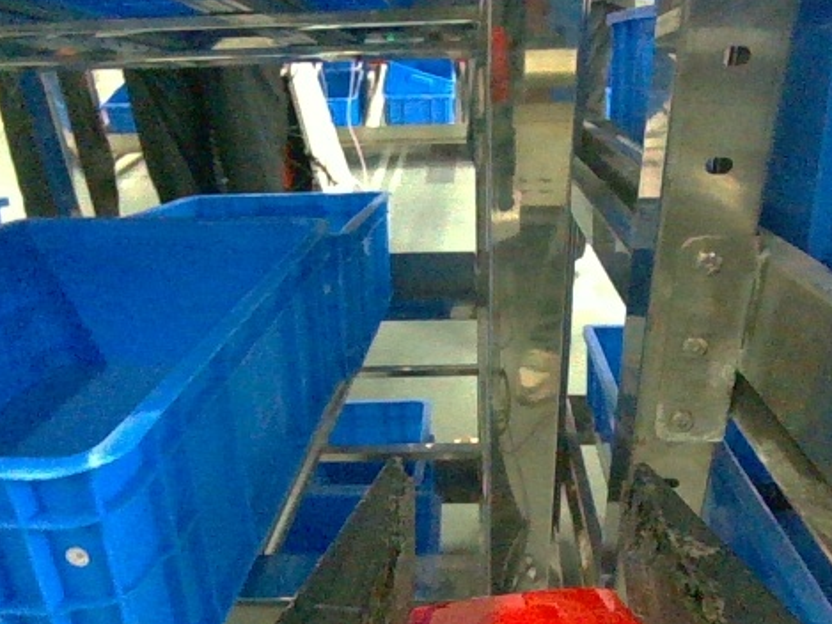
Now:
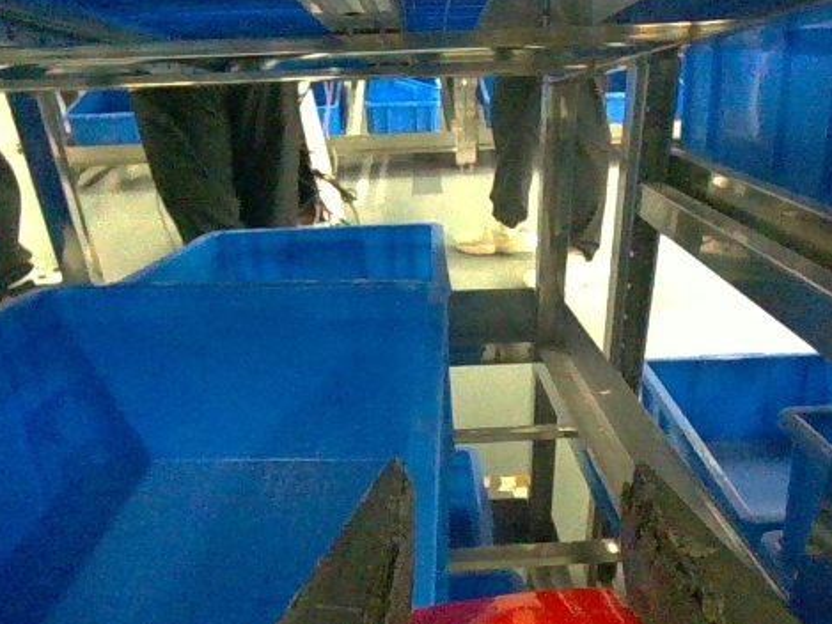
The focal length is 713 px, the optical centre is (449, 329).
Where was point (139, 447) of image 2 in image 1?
[98, 354]
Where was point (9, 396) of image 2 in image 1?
out of view
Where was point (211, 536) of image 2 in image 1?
hidden
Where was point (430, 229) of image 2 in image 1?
[378, 195]
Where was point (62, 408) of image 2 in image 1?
[34, 315]
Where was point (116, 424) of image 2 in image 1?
[79, 334]
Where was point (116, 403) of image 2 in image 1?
[79, 316]
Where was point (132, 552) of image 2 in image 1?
[78, 424]
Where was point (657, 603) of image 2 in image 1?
on the gripper
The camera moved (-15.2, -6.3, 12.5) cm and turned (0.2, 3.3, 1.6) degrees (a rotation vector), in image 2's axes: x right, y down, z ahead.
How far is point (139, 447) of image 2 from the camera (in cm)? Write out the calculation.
Match in image 1: (98, 354)
Lens distortion: small
Without the rotation = (98, 354) rotated by (-0.2, -3.3, -1.6) degrees = (46, 368)
Shift in x = 46 - 139 = -93 px
Pixels from centre = 46 - 449 = -403 px
Depth = (focal length × move right - pixels from centre × move ahead) / shift = (713 × (-15.2) - (-403) × 12.5) / (-93) = (-10837.6 - (-5037.5)) / (-93) = -5800.1 / (-93) = 62.4 cm
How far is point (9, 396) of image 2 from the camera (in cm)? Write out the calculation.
Match in image 1: out of view, so can't triangulate
Depth ≈ 50.3 cm
